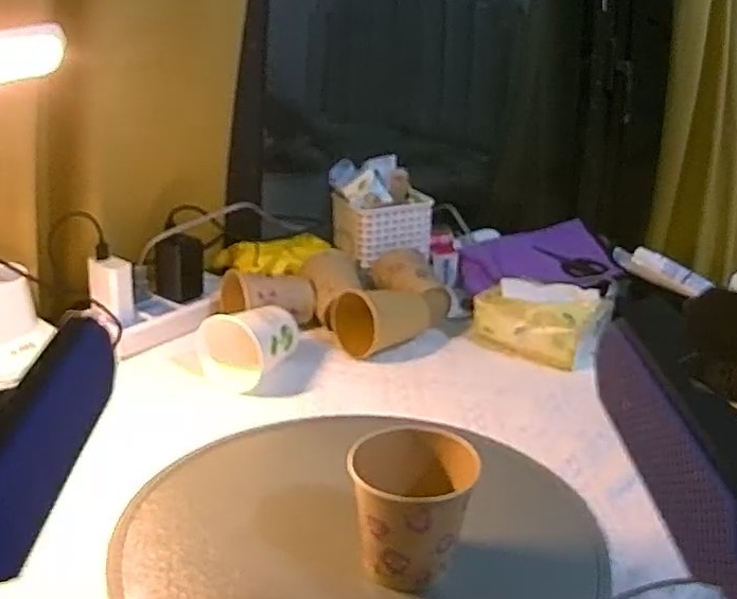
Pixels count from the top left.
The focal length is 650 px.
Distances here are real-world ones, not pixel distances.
> How far is it from the spot at pixel 67,585 over to the spot at pixel 1,413?
Around 32.7 cm.
> Find the depth of the spot at pixel 67,585.
34.2 cm, roughly.
> Find the distance between the spot at pixel 470,19 and the camera.
Looks like 112.5 cm.
> What is the depth value of the spot at pixel 564,486?
47.3 cm, roughly.
> distance from camera to the spot at pixel 127,350?
It's roughly 62.6 cm from the lens.
